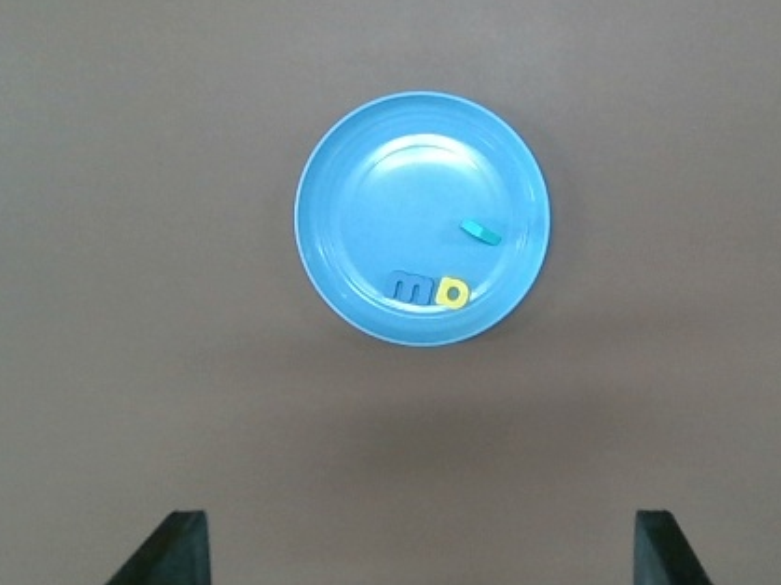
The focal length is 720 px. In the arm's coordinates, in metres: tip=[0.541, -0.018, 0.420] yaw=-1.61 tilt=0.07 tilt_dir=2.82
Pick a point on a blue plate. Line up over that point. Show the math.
Blue plate: at (420, 204)
Where the gripper would land: (466, 253)
Error right in the picture ≈ -0.036 m
Error up in the picture ≈ 0.041 m
Picture right, in the arm's axes = (cos(yaw), sin(yaw)) = (cos(-1.61), sin(-1.61)) = (-0.039, -0.999)
Picture up, in the arm's axes = (-sin(yaw), cos(yaw)) = (0.999, -0.039)
Move = error right × picture right + error up × picture up = -0.036 × (-0.039, -0.999) + 0.041 × (0.999, -0.039) = (0.042, 0.034) m
Target = tip + move = (0.541, -0.018) + (0.042, 0.034) = (0.583, 0.016) m
Distance to move = √(0.042² + 0.034²) = 0.054 m
Lined up already (within 0.02 m)? 0.054 ≥ 0.02, so no
